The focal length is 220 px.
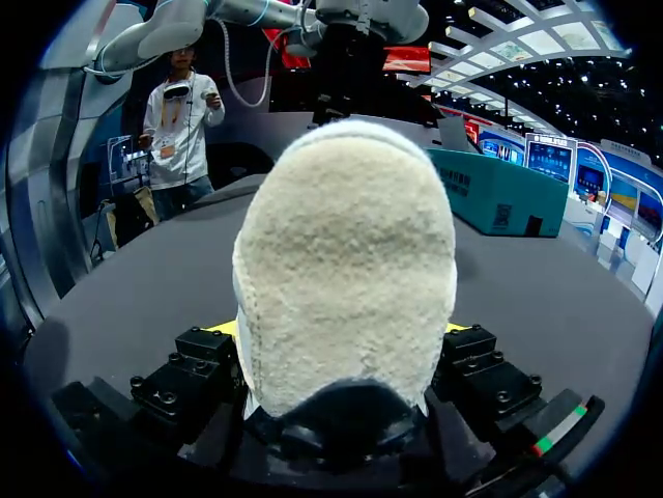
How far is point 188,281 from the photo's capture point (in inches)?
7.24

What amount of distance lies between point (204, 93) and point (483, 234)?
4.755 feet

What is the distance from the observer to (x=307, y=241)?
0.176 feet

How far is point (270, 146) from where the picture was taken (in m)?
2.27

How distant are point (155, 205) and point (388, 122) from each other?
2435mm

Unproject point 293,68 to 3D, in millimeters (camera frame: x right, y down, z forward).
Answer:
(-511, -2042, 2039)

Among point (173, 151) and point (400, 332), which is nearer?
point (400, 332)

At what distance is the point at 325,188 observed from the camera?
2.10 inches

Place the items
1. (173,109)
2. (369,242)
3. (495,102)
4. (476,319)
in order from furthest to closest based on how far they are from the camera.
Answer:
(495,102), (173,109), (476,319), (369,242)

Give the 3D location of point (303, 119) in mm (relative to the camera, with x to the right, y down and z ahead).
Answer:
(-369, -1323, 2184)

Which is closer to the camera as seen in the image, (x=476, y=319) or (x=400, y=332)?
(x=400, y=332)

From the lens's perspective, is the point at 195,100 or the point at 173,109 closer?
the point at 173,109

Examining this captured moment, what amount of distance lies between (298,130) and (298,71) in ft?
2.67

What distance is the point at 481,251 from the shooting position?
272 mm

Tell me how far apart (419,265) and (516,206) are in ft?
1.34

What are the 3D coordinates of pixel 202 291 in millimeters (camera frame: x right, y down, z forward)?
(-125, 49, 175)

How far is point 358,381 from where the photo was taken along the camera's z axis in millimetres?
51

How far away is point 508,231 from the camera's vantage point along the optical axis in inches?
12.92

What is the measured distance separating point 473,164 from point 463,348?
1.341ft

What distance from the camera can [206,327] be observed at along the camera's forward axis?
0.446 ft

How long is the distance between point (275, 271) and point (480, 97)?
685.5 centimetres

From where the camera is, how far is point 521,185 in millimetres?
290

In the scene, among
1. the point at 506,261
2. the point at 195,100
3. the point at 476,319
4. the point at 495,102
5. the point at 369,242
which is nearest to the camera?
the point at 369,242
